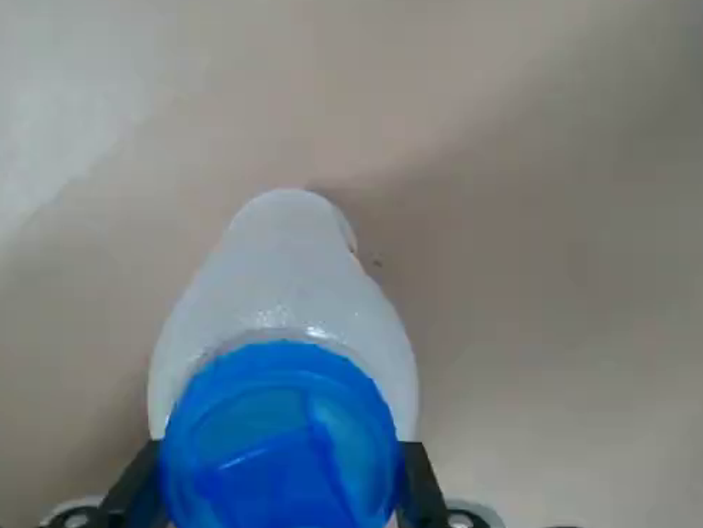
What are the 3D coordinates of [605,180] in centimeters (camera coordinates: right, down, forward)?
(19.1, -6.3, 43.2)

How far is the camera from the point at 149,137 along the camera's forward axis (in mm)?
379

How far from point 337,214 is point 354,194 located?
46 mm

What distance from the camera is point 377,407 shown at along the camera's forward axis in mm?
140

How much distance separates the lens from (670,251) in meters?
0.45

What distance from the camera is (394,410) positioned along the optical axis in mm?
164

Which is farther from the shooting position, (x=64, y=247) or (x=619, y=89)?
(x=619, y=89)

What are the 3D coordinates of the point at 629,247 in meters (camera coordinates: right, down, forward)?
(0.217, -0.012, 0.445)

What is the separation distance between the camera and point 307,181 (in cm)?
40.1

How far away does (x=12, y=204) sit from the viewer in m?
0.38

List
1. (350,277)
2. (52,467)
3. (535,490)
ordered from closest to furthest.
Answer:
(350,277) < (52,467) < (535,490)

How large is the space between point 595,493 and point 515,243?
241 mm

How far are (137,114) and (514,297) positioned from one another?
31.0cm

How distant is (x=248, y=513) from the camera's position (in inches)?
5.14

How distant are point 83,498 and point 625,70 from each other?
52.9 centimetres

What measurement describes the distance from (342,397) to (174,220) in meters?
0.29

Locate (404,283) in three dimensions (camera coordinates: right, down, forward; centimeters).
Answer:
(4.0, 1.5, 42.6)

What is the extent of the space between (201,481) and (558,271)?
37.1 cm

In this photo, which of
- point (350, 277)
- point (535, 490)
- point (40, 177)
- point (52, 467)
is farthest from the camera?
point (535, 490)

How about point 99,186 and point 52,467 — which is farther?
point 52,467

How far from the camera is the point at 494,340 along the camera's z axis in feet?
1.46

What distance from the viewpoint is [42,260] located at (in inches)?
15.16

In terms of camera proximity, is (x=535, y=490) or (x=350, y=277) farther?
(x=535, y=490)
